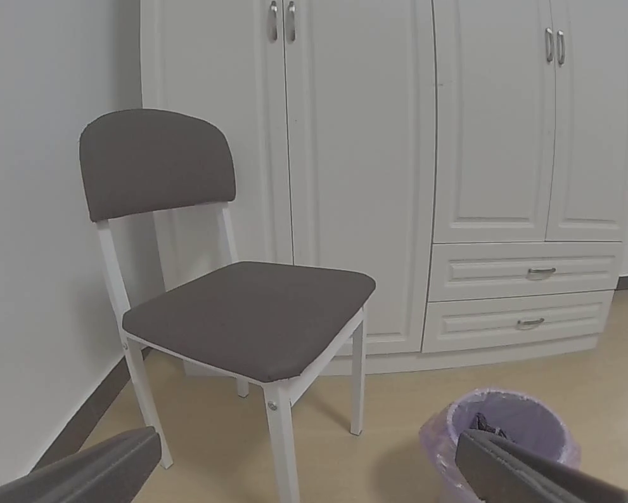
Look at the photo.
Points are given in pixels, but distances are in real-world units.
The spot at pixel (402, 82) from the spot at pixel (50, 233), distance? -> Roughly 988 millimetres.
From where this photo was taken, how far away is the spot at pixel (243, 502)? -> Approximately 586 millimetres.
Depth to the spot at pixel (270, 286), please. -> I'd estimate 642 millimetres.
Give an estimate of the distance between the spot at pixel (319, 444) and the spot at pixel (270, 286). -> About 449 millimetres apart.
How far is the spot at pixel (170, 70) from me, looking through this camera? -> Depth: 781 millimetres.
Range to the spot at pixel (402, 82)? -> 803 millimetres or so.
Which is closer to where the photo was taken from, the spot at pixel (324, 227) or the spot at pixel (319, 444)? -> The spot at pixel (319, 444) is nearer the lens.
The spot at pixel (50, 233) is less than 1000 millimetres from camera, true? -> yes
